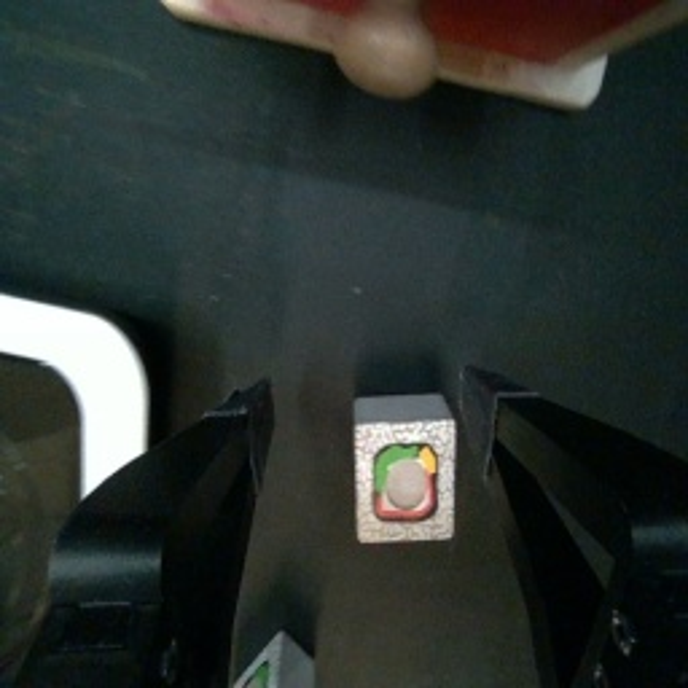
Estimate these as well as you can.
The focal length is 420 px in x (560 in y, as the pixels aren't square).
For this image, determine the depth of the tan knob near (x=391, y=47).
1: 2.7 cm 2: 1.5 cm 3: 8.4 cm 4: 4.7 cm
-> 3
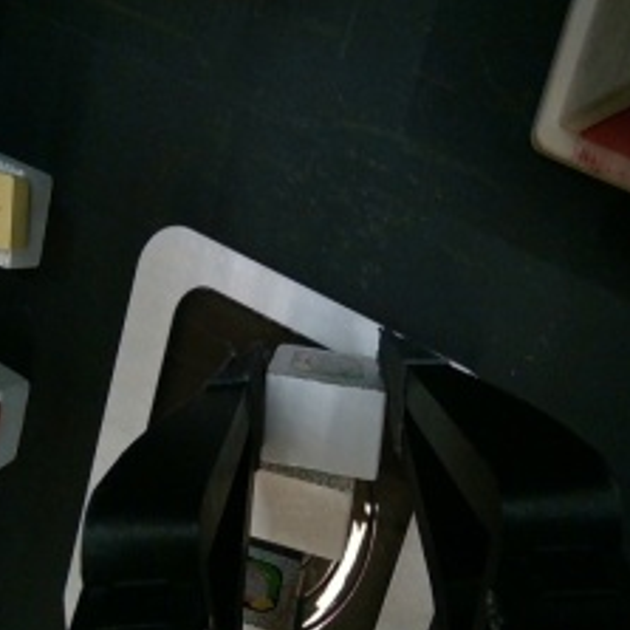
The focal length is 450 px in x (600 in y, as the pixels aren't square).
For this image, determine the depth of the small white rounded-rectangular toy slab near (x=170, y=281).
1: 38.5 cm 2: 19.5 cm
-> 2
